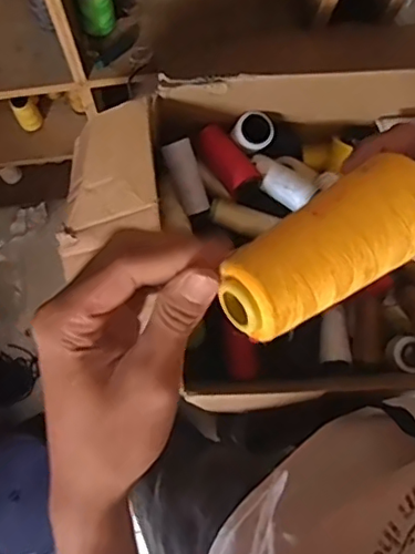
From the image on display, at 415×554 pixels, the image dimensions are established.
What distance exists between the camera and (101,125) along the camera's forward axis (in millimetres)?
737

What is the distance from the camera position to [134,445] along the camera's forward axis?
0.941 ft

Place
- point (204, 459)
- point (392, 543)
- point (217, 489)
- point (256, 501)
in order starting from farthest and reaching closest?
point (204, 459) > point (217, 489) > point (256, 501) > point (392, 543)

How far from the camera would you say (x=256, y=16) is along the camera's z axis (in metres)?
0.87

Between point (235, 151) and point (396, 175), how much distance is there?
56.6 centimetres

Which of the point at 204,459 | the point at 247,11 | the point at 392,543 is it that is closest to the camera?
the point at 392,543

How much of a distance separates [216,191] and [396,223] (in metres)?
0.59

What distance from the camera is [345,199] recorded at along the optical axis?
28.1 centimetres

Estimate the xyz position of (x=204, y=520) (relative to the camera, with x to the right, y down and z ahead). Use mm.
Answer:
(-4, 254, 675)

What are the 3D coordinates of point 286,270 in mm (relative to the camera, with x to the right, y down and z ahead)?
(32, -3, 259)

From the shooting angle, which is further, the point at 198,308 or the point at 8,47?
the point at 8,47

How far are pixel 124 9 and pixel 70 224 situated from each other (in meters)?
0.33

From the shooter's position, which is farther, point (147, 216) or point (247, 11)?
point (247, 11)

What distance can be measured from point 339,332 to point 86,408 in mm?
636

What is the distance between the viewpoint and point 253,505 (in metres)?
0.61

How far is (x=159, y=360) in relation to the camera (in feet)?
0.93

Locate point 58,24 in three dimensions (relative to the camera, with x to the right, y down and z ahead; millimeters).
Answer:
(-173, -292, 696)

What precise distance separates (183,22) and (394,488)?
2.184 ft

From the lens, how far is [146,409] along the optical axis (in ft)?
0.93

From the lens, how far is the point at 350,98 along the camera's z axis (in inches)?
35.19

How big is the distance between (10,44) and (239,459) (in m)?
0.64

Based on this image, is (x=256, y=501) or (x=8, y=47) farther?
(x=8, y=47)

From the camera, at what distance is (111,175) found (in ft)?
2.42
